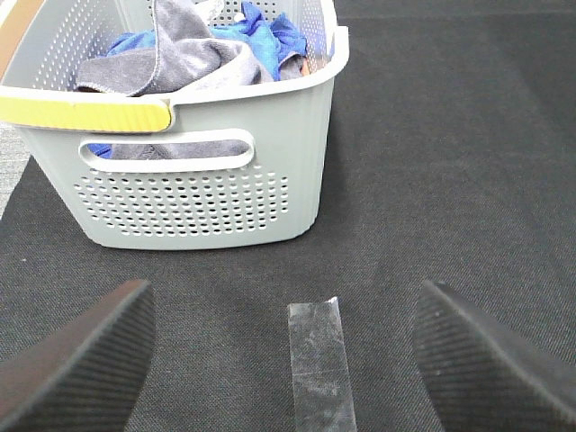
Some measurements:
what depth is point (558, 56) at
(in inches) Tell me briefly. Along the camera's viewing axis, point (558, 56) is 25 in out.
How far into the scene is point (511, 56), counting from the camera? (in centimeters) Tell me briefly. Measured from the camera, point (511, 56) is 64 cm away.
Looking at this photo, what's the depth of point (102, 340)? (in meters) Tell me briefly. Point (102, 340) appears at a camera distance of 0.09 m.
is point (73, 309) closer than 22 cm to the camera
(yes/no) no
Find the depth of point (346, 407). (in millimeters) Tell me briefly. Along the camera's viewing axis, point (346, 407) is 340 mm out.
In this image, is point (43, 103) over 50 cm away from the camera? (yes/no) no
